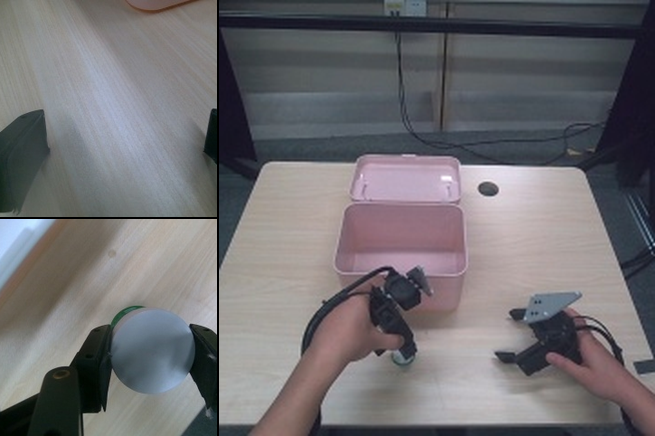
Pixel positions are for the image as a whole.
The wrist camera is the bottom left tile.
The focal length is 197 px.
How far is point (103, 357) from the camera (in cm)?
8.1
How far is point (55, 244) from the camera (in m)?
0.143
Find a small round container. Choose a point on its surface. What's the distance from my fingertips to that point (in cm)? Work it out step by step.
Where the fingertips would meet: at (147, 340), depth ≈ 11.4 cm
Small round container: at (152, 355), depth ≈ 9.0 cm
Forward = object depth − fingertip depth = 9.0 − 11.4 = -2.4 cm
Right of the fingertips ≈ 0.0 cm
Down from the fingertips ≈ 0.5 cm
Straight-line distance = √(forward² + right² + down²) = √((-2.4)² + 0.0² + 0.5²) = 2.5 cm
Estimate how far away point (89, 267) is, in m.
0.150
